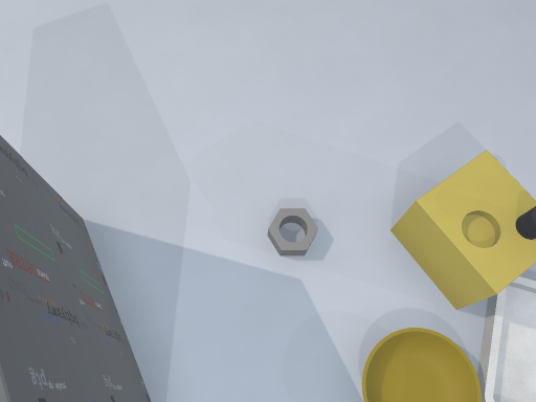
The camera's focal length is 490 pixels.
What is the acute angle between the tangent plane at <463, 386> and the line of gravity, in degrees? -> 38
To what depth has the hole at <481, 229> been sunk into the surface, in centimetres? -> 1
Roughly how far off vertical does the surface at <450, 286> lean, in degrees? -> 0
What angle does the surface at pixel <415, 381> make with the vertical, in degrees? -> 90
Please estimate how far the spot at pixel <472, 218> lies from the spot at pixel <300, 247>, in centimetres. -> 14
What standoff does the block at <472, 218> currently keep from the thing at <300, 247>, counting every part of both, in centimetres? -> 7
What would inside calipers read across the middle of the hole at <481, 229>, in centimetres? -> 3
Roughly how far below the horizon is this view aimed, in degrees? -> 69
